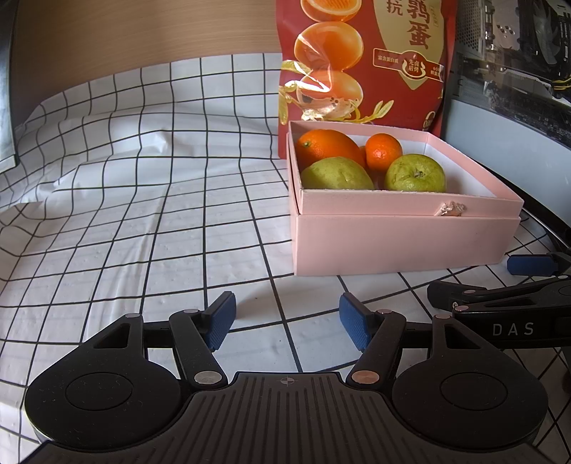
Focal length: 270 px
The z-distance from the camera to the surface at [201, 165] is 33 cm.
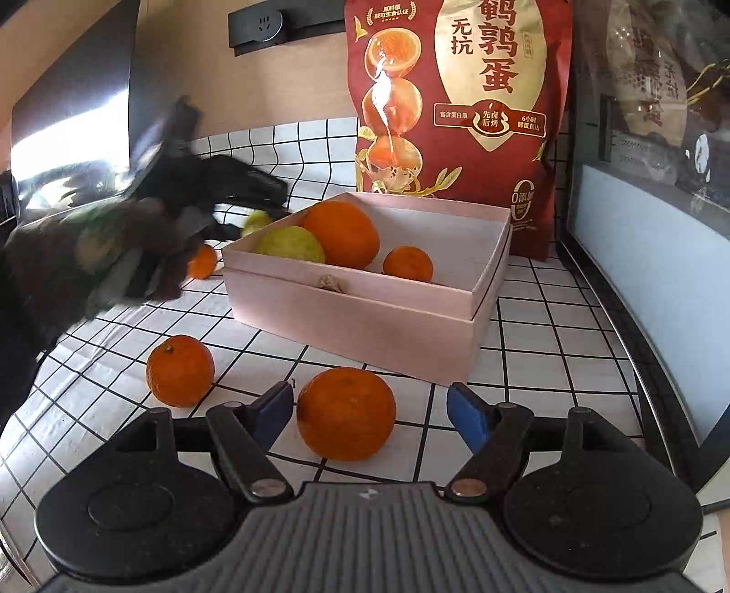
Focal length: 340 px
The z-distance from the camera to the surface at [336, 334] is 23 cm.
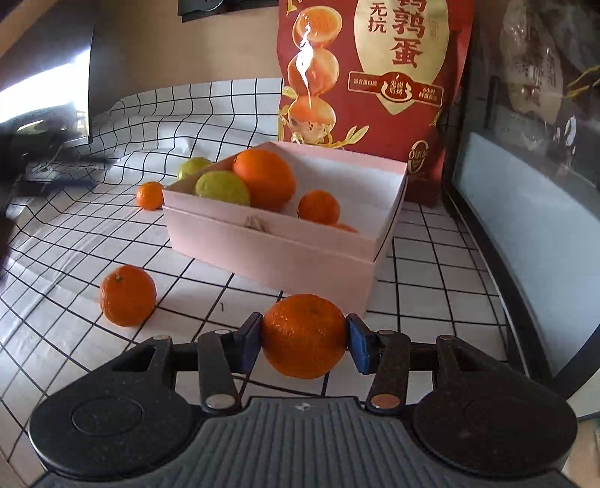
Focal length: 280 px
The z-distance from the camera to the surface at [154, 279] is 23 cm.
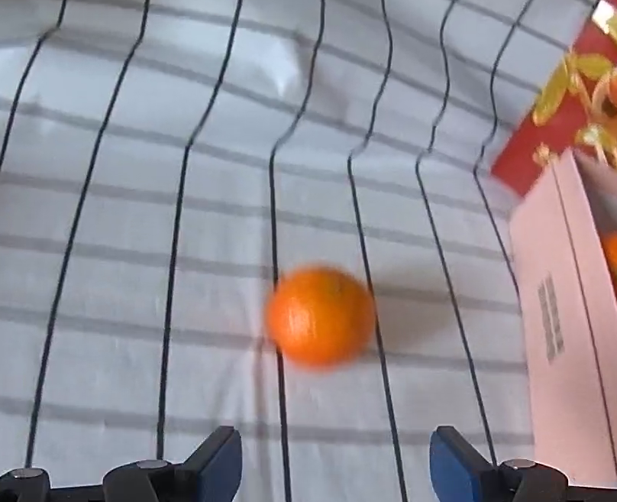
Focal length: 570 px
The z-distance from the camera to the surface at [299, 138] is 31 cm.
